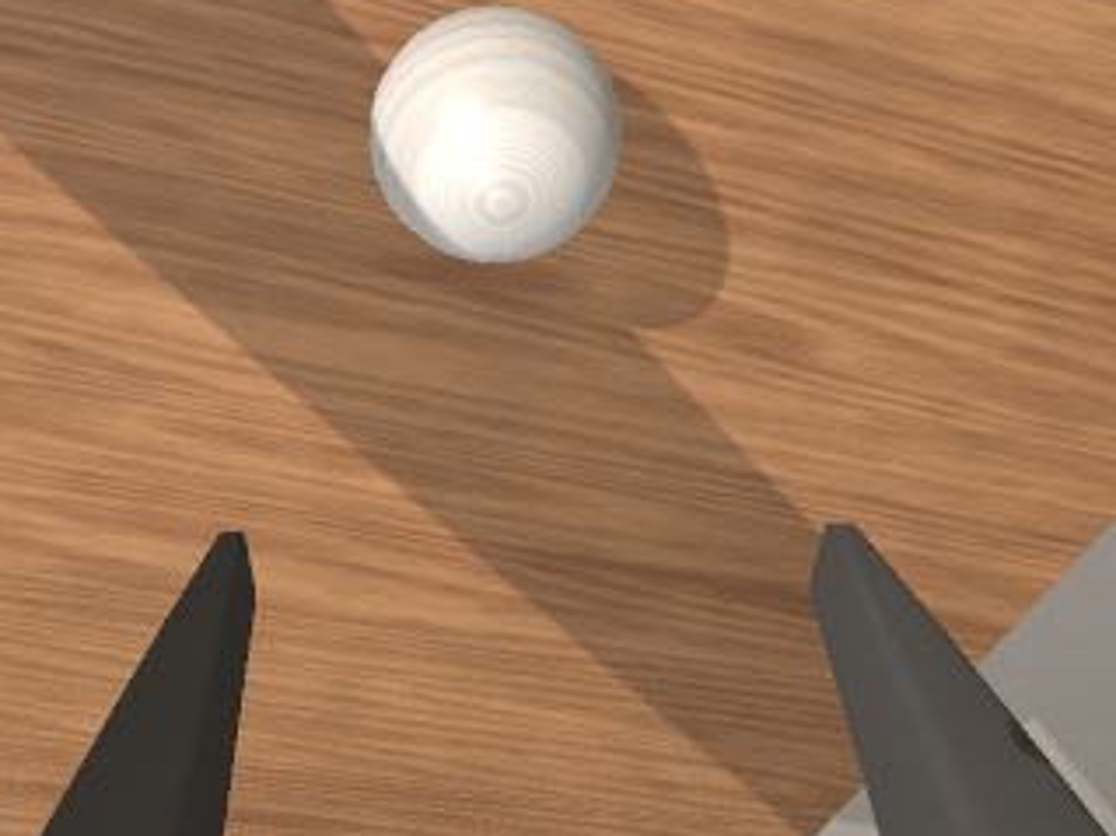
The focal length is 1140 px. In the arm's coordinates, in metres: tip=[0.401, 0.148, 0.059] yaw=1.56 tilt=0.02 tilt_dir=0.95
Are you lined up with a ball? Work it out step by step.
Ball: pixel (495, 134)
Going straight down, the gripper lands at: (494, 165)
Offset right in the image ≈ 0.001 m
Offset up in the image ≈ 0.006 m
Image right, in the arm's axes = (cos(yaw), sin(yaw)) = (cos(1.56), sin(1.56)) = (0.011, 1.000)
Image up, in the arm's axes = (-sin(yaw), cos(yaw)) = (-1.000, 0.011)
Move = offset right × image right + offset up × image up = 0.001 × (0.011, 1.000) + 0.006 × (-1.000, 0.011) = (-0.006, 0.001) m
New position = tip + move = (0.401, 0.148) + (-0.006, 0.001) = (0.395, 0.149) m
Distance to move = √((-0.006)² + 0.001²) = 0.006 m
Lined up (within 0.02 m)? 0.006 < 0.02, so yes
